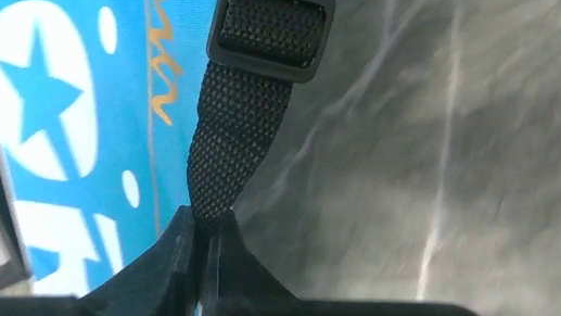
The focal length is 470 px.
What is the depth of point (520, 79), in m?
0.13
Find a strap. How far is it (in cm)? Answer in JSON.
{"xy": [276, 5], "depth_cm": 10.9}
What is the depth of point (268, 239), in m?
0.20
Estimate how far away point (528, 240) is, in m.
0.14
